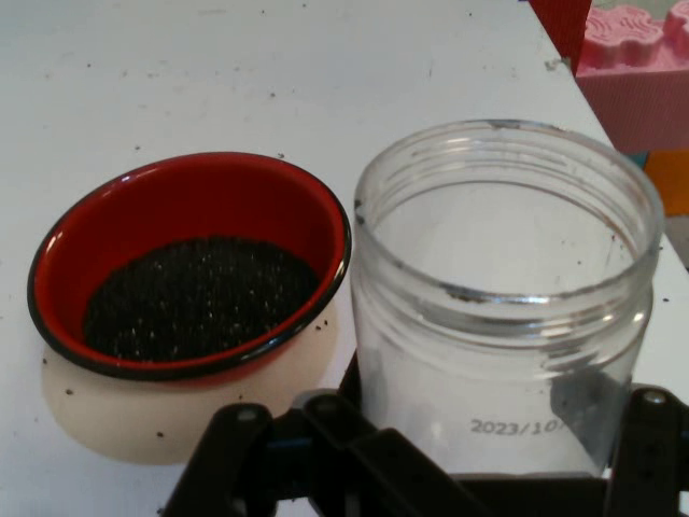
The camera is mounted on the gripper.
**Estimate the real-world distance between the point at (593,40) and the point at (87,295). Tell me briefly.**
~869 millimeters

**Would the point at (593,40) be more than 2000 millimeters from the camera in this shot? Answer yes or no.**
No.

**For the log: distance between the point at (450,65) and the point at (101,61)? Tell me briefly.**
Looks like 303 millimeters.

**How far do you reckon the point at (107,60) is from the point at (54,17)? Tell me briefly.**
My estimate is 116 millimeters.

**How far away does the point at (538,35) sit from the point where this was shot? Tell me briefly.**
The point at (538,35) sits about 565 millimeters away.

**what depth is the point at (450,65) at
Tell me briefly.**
Roughly 539 millimeters from the viewpoint.

